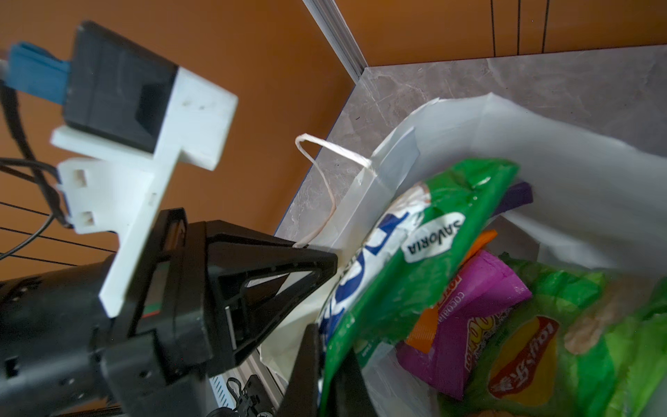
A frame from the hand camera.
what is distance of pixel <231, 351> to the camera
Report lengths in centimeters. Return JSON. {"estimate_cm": 12.0}
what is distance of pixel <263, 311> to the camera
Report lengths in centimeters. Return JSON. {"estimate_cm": 14.2}
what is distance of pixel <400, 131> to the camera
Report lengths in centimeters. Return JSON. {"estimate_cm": 14.5}
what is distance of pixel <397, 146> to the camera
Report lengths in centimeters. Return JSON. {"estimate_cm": 14.8}
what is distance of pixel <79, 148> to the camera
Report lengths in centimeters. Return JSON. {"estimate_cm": 7.3}
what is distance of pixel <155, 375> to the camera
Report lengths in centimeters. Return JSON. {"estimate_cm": 7.8}
